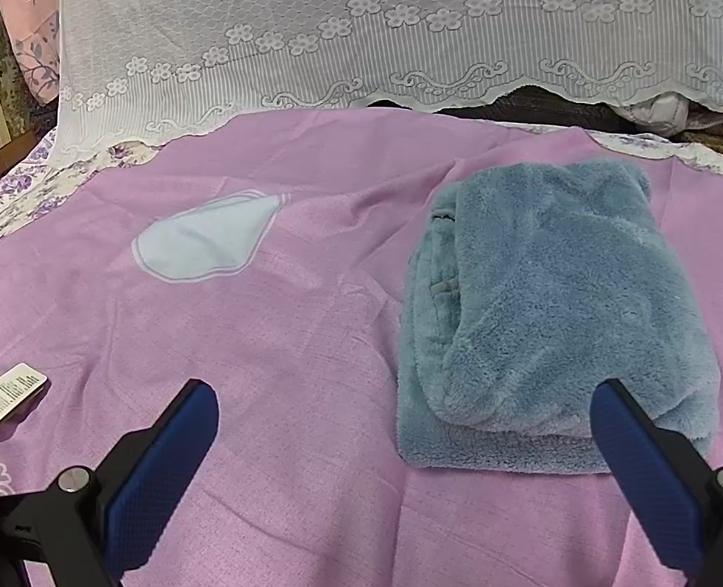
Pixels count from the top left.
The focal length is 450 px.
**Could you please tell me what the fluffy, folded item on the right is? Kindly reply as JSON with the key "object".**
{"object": "folded piece of fleece fabric, possibly a garment or blanket"}

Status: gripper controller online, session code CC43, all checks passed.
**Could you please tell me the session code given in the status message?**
The session code is CC43.

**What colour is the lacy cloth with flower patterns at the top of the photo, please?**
White or off-white.

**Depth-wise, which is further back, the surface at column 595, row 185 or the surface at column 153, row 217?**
The surface at column 153, row 217.

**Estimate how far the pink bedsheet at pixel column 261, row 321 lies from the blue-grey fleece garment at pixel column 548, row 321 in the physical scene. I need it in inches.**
8.0 in.

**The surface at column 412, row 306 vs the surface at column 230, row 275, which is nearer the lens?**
The surface at column 412, row 306.

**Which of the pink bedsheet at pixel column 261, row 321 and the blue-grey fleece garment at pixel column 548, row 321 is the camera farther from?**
The pink bedsheet.

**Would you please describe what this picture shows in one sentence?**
A gripper's two fingers reach over a bed-like surface with a patterned cover, on which a folded fleece item lies, with a lacy cloth hanging behind.

